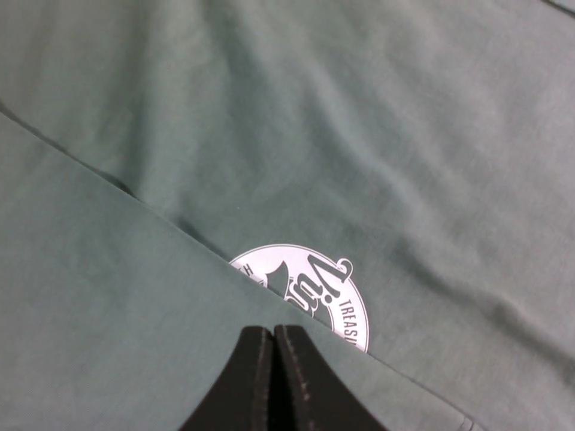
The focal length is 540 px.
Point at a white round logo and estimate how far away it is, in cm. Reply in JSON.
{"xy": [290, 268], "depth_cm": 27.3}
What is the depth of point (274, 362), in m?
0.097
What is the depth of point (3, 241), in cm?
27.9
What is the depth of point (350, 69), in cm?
31.1
